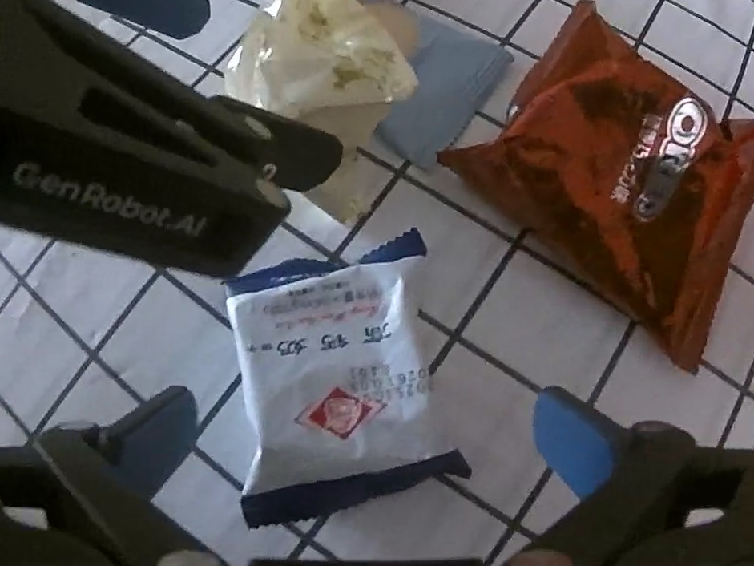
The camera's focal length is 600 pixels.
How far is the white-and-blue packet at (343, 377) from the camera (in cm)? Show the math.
Physical size ≈ 5.1 cm
Edges: (245, 397), (427, 361)
Size in the image = √((427 − 245)² + (397 − 361)²) = 186 px
Depth = focal length × physical size / size in the image = 600 × 5.1 / 186 = 16.5 cm
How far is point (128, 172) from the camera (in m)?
0.080
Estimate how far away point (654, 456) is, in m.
0.078
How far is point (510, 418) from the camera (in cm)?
17.1
